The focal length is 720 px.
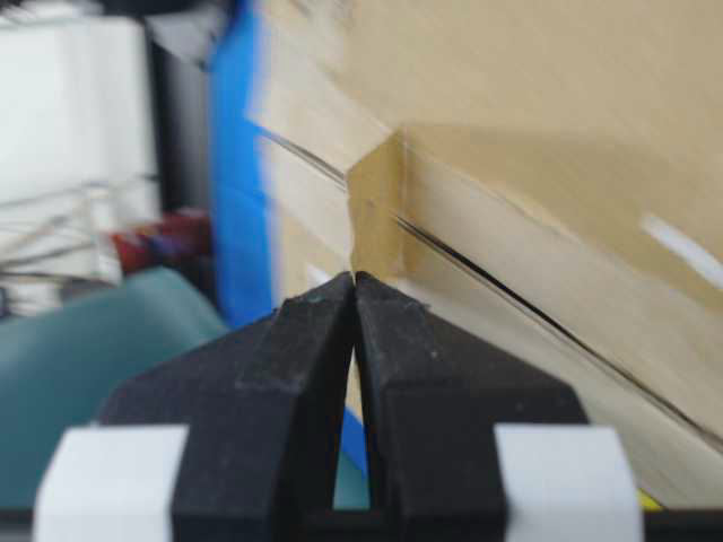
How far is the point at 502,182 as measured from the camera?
16.5 cm

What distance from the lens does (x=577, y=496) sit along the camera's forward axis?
6.3 centimetres

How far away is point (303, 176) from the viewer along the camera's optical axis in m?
0.250

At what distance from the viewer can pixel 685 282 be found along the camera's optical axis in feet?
0.423

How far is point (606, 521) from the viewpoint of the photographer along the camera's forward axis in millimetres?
62

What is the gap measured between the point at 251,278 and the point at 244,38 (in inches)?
8.10

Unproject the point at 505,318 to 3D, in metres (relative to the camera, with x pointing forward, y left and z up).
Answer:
(0.176, -0.038, -0.013)

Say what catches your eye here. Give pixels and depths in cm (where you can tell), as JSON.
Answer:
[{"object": "tape", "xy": [375, 210]}, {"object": "seams", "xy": [513, 294], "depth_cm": 17.1}]

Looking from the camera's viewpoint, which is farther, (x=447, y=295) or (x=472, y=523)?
(x=447, y=295)

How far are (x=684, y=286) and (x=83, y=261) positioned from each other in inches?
79.27

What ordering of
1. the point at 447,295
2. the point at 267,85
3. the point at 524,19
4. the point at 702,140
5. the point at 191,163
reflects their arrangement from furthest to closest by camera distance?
the point at 191,163 → the point at 267,85 → the point at 447,295 → the point at 524,19 → the point at 702,140

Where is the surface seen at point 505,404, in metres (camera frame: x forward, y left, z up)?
(0.073, -0.016, -0.014)

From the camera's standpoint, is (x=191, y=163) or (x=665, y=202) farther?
(x=191, y=163)

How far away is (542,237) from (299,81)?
11.2 cm

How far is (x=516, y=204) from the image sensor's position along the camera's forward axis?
0.533ft

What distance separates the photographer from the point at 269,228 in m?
0.552

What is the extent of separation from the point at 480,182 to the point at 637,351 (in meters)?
0.054

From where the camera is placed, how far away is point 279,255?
290 millimetres
